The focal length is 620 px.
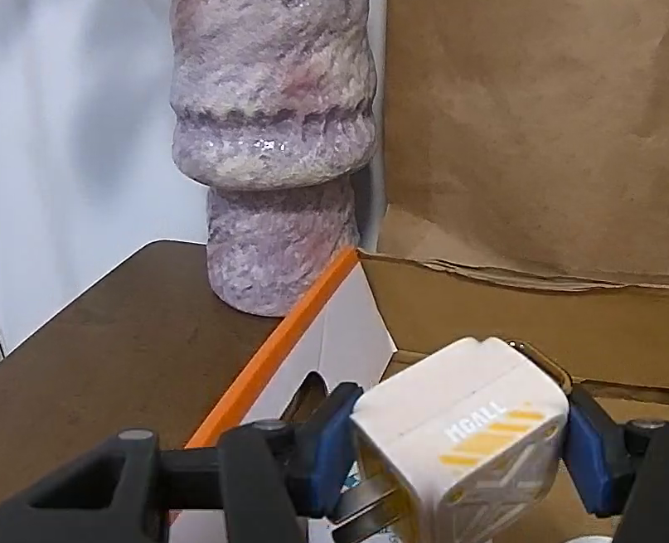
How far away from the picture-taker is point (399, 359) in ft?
1.161

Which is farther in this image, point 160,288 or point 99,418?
point 160,288

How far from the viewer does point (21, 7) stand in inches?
20.54

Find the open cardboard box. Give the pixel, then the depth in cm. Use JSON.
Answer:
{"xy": [632, 346], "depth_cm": 30.4}

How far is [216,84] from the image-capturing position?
0.331 metres

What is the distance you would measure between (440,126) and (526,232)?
0.276ft

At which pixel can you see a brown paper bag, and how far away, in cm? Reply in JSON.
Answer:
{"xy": [549, 89], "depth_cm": 32.6}

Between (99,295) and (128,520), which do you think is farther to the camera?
(99,295)

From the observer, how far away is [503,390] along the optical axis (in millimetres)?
128

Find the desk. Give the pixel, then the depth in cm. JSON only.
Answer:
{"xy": [93, 355], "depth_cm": 37.8}

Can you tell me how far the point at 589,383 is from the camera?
1.061 feet

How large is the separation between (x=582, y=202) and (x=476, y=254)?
0.252ft

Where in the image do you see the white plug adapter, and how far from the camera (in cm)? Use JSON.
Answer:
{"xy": [462, 458], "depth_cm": 11.5}

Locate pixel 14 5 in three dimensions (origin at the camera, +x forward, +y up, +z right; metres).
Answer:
(0.524, 0.255, -0.336)

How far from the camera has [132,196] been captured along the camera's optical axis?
561 mm

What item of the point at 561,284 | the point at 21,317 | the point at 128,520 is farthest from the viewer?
the point at 21,317

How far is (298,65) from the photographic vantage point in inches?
12.82

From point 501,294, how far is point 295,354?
12.0 cm

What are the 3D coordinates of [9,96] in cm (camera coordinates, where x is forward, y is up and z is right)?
(57.3, 17.5, -35.2)

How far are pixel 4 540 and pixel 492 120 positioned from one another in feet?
1.107

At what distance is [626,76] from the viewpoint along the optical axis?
0.305 metres
